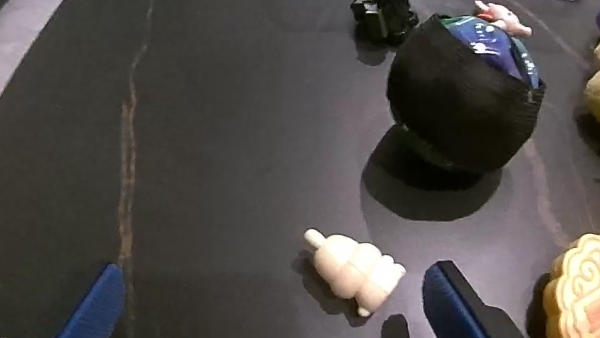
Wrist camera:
Measured across, the white plush near (361, 272) comes to 1.8 cm.
Measured from the camera, the white plush near (361, 272) is 12.4 cm away.
